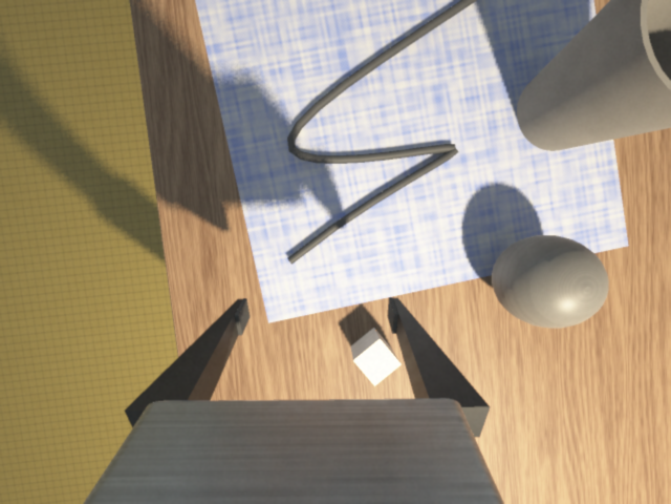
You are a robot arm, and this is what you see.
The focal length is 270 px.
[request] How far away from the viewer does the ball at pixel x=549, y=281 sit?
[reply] ~0.172 metres
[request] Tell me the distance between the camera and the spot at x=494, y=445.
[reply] ~0.242 metres
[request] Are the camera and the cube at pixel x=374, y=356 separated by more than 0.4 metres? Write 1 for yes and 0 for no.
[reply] 0
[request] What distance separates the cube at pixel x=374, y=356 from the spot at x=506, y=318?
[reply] ~0.123 metres
